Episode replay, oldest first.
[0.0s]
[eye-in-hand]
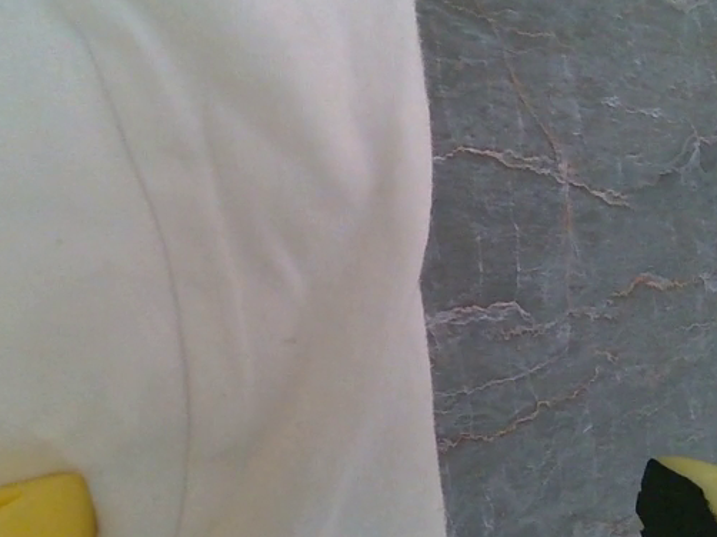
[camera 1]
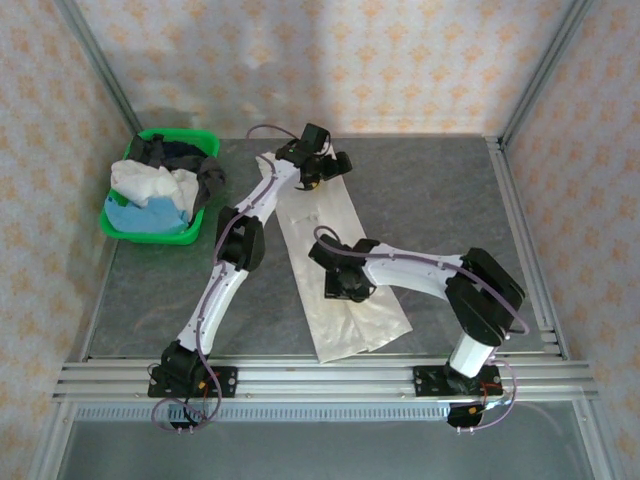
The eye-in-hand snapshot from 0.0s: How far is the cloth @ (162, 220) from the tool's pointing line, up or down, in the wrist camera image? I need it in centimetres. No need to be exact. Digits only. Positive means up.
+4
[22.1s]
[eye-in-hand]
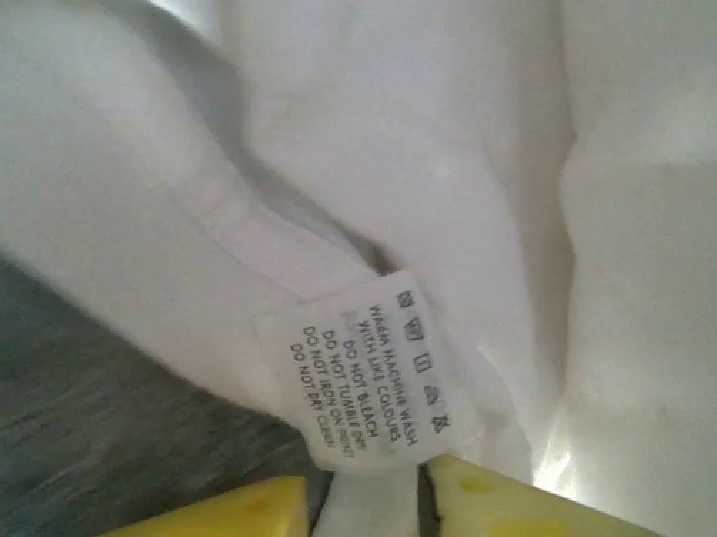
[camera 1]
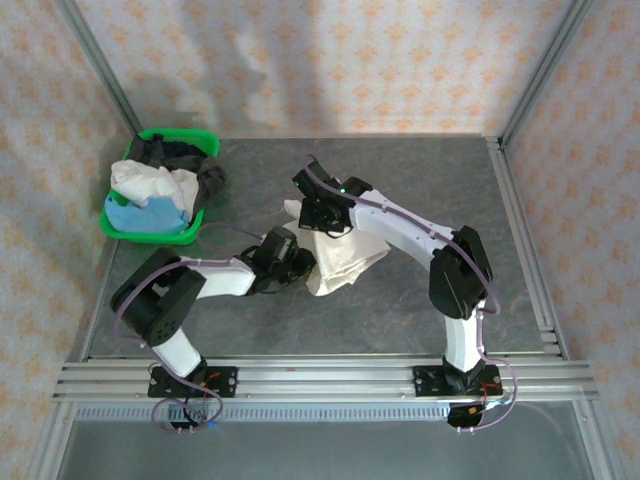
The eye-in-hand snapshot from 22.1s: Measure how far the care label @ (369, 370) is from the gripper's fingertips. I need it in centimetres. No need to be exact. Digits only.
2
